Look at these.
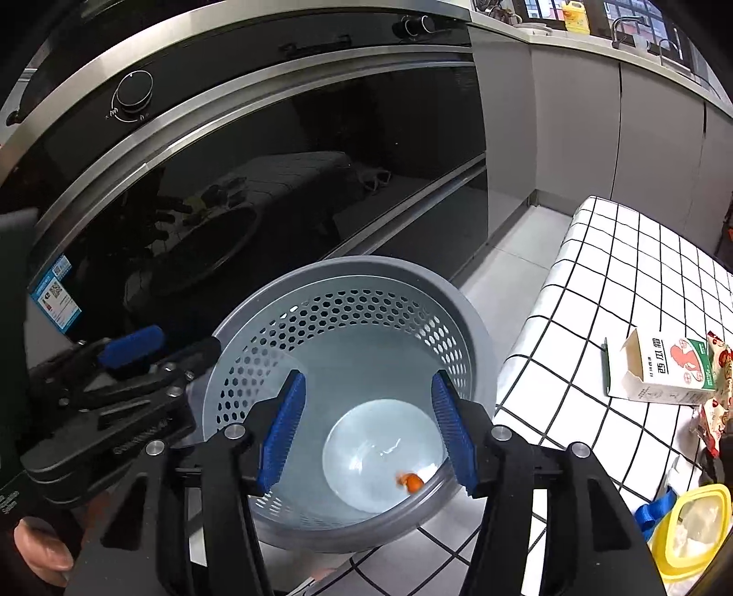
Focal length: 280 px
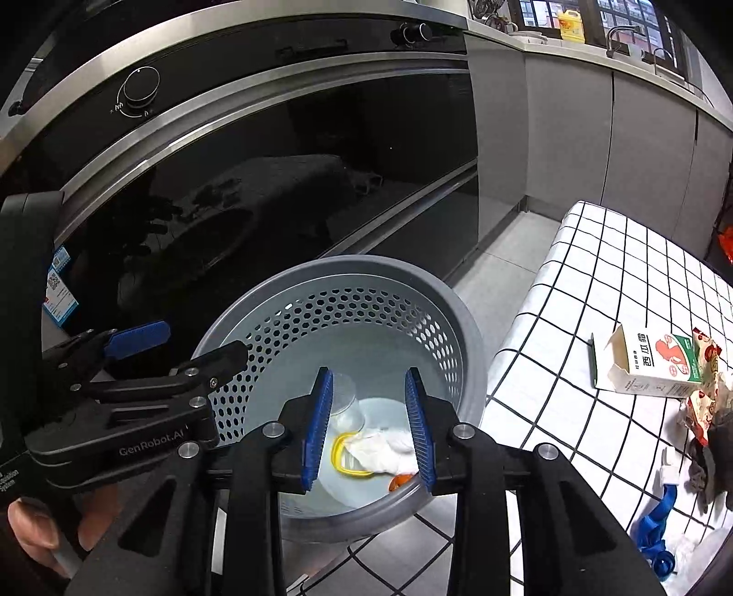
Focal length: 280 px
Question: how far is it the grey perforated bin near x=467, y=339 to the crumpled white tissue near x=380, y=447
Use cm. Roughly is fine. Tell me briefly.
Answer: About 27 centimetres.

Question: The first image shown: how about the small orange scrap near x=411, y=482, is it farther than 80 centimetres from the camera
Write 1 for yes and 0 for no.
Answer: 0

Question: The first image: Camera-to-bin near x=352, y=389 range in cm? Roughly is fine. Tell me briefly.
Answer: 42 centimetres or so.

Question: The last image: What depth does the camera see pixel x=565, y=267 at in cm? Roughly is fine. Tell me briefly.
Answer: Maybe 25 centimetres.

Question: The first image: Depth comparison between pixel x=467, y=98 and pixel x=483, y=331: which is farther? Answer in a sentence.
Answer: Pixel x=467, y=98 is further away.

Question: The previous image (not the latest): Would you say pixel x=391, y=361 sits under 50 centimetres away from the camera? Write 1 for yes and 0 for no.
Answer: 1

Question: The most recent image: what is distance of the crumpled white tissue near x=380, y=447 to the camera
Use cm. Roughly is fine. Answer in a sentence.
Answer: It's about 39 centimetres away.

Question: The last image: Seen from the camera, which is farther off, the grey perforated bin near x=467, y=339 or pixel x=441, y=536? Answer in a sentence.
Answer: The farther one is the grey perforated bin near x=467, y=339.

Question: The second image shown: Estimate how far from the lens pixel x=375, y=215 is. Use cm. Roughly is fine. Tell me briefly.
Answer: About 48 centimetres from the camera.

